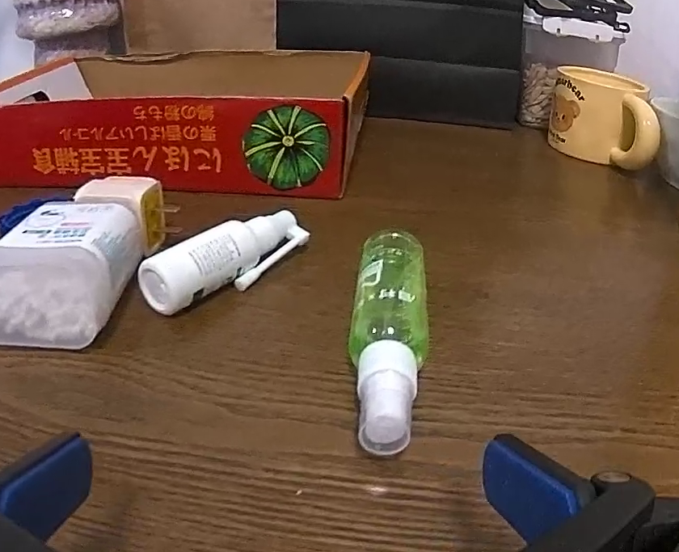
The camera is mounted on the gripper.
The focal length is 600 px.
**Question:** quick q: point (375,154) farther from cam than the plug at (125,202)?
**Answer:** Yes

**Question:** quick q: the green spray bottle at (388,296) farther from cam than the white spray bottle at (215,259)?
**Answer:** No

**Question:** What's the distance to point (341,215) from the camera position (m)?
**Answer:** Around 0.386 meters

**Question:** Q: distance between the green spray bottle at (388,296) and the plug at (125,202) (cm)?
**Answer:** Around 15.6 centimeters

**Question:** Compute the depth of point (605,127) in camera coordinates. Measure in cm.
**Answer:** Around 50.0 centimeters

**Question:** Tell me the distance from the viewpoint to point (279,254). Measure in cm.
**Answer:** Around 31.7 centimeters

